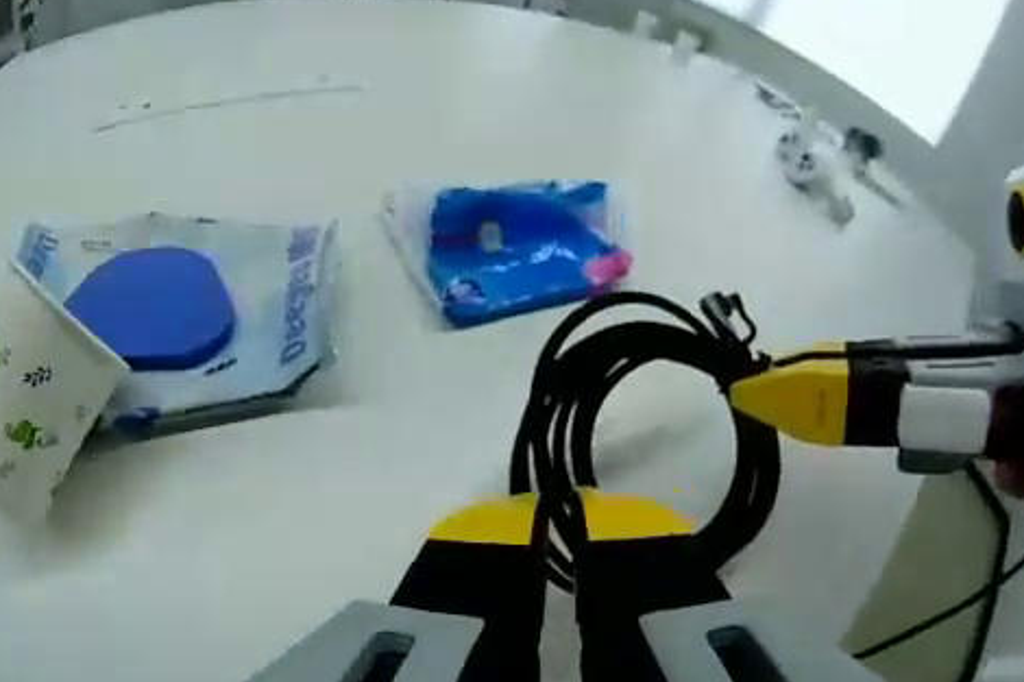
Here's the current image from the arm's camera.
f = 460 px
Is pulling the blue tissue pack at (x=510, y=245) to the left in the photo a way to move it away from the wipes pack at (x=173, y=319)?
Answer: No.
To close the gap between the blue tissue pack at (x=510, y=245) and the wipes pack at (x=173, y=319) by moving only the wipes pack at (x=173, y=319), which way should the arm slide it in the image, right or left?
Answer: Right.
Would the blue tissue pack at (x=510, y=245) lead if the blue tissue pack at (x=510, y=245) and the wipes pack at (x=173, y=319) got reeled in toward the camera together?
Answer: No.
